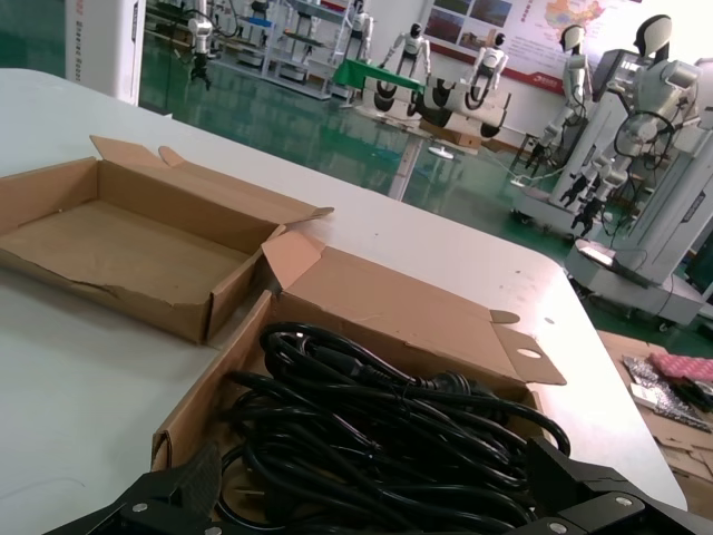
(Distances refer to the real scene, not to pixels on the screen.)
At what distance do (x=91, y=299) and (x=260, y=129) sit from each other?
11.688 feet

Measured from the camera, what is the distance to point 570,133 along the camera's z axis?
2.903 m

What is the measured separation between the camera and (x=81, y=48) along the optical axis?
192.3cm

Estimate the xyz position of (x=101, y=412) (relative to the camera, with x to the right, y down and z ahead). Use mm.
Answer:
(-174, 97, 293)

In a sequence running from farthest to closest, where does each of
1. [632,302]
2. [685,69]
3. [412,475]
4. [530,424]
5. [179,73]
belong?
[179,73] > [632,302] > [685,69] > [530,424] > [412,475]

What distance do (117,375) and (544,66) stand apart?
5.055 m

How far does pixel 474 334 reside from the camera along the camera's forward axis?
1.465ft

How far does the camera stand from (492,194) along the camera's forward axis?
371.9cm

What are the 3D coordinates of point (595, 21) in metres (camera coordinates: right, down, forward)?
(2.273, -2.377, 4.134)

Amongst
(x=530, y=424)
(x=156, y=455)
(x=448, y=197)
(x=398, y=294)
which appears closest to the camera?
(x=156, y=455)

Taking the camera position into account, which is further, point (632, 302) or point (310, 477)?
point (632, 302)

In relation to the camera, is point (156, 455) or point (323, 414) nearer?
point (156, 455)

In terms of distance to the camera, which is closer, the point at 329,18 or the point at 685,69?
the point at 685,69

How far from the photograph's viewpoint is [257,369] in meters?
0.365

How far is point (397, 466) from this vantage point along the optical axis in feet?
0.920

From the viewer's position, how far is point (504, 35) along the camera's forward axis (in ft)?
13.853

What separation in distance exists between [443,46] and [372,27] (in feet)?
2.506

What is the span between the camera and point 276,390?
0.931 ft

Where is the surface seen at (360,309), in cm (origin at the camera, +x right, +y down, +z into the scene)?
(0.2, 3.8, 41.5)

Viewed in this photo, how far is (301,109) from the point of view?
441.6 cm

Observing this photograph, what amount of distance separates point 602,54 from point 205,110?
3.773 m

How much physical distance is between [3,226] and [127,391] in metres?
0.236

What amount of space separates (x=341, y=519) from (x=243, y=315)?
8.82 inches
